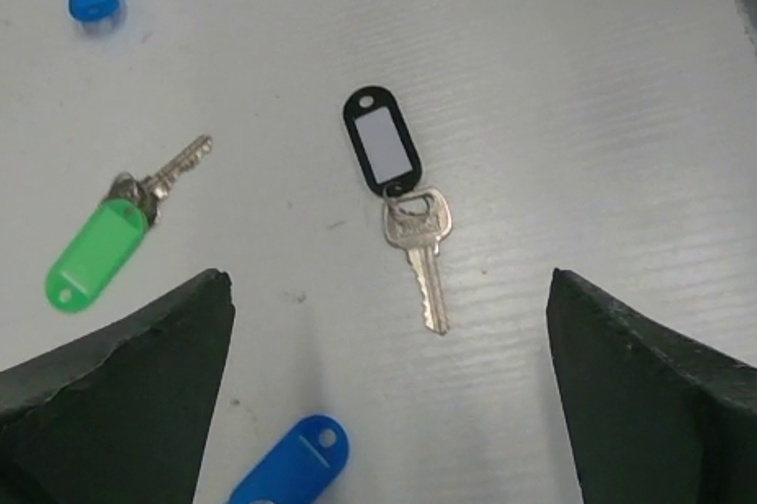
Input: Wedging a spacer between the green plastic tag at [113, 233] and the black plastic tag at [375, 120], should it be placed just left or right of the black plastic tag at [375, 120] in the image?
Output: Left
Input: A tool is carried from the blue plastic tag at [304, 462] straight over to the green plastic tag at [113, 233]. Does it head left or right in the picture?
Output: Left
